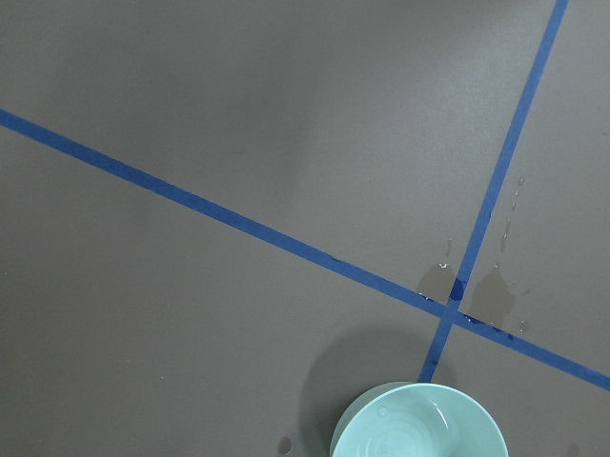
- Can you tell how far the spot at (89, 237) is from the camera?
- roughly 0.297 metres
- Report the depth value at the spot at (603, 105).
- roughly 0.357 metres
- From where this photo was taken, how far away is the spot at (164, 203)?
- roughly 0.305 metres
